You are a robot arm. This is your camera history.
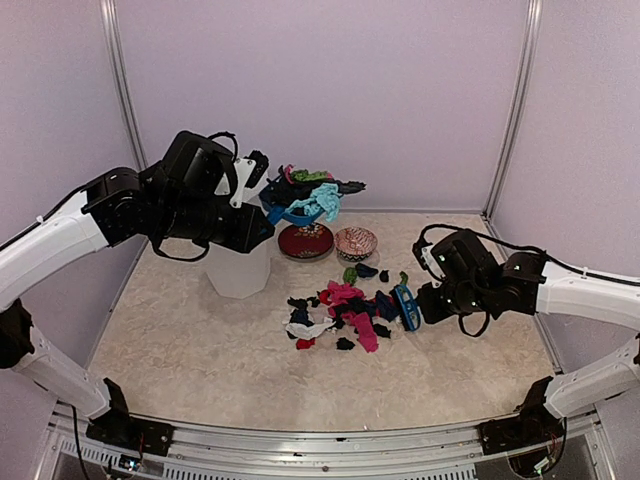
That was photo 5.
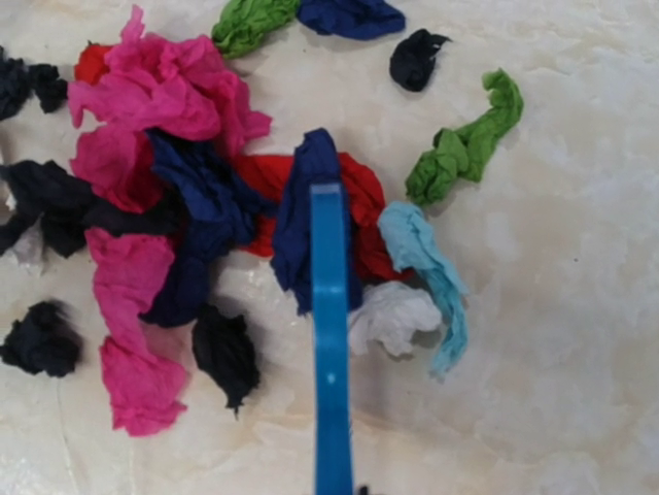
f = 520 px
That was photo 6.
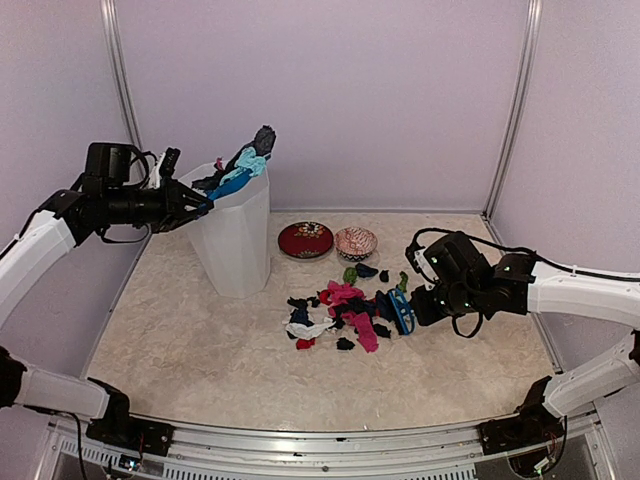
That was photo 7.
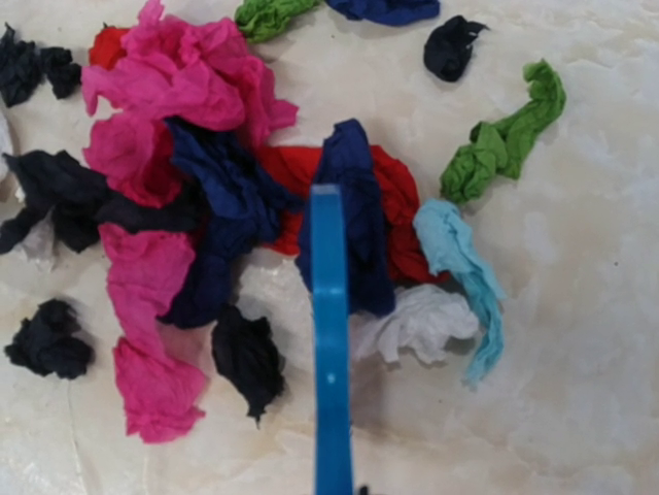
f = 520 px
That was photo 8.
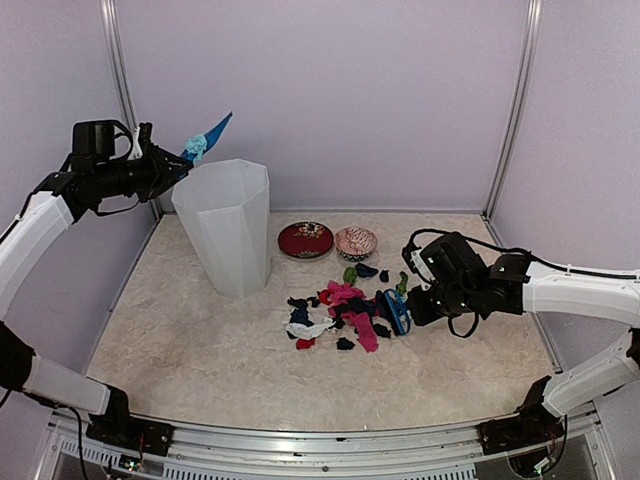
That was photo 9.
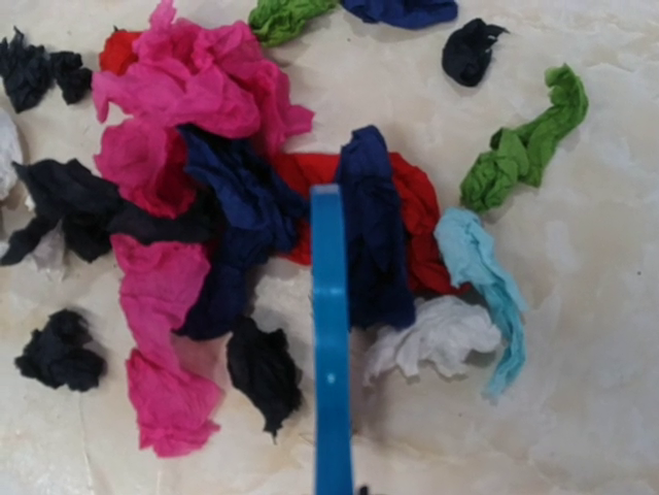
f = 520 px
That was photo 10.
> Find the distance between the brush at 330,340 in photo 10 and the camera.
115 mm.
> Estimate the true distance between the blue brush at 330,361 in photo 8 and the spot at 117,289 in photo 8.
116 mm.
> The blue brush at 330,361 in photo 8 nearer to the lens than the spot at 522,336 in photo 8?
Yes.
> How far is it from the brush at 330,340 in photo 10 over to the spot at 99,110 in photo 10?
149 mm.
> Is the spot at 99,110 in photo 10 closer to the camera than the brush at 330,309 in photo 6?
No.
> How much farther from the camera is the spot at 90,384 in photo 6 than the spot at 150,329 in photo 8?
41 mm.
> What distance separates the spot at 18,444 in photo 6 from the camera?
223 mm.
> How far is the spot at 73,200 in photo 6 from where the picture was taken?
198 mm.
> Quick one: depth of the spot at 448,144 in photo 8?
243 mm.
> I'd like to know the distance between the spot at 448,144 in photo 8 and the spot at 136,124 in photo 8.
149 mm.
